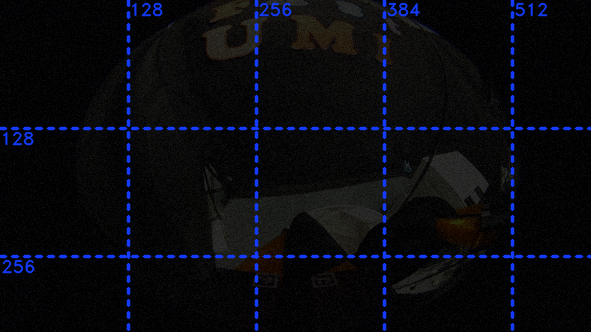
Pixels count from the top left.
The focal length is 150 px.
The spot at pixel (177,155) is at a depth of 589 millimeters.
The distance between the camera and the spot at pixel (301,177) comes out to 1050 millimeters.
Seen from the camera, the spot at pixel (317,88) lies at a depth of 645 millimeters.
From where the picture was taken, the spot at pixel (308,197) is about 1072 millimeters away.
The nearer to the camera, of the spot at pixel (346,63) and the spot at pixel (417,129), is the spot at pixel (346,63).
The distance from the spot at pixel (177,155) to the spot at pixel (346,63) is 1036 millimeters.
